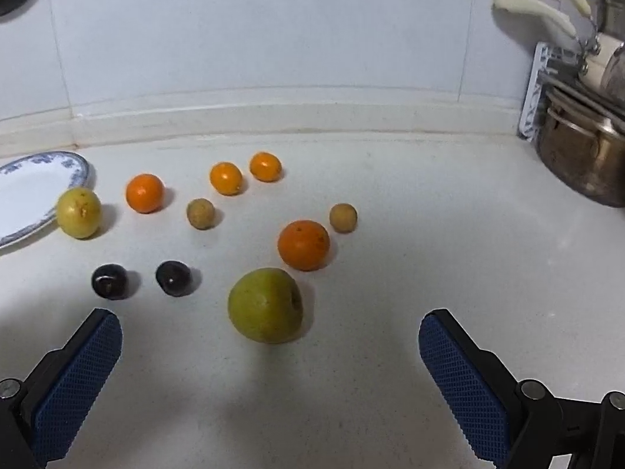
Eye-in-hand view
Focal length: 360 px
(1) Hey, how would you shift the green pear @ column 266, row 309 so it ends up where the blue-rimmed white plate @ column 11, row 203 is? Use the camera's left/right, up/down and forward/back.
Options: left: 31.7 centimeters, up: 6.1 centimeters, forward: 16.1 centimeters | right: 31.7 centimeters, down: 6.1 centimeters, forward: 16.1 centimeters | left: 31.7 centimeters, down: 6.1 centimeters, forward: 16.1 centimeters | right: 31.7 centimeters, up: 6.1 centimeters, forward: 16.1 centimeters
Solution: left: 31.7 centimeters, up: 6.1 centimeters, forward: 16.1 centimeters
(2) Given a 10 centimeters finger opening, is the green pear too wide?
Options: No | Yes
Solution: No
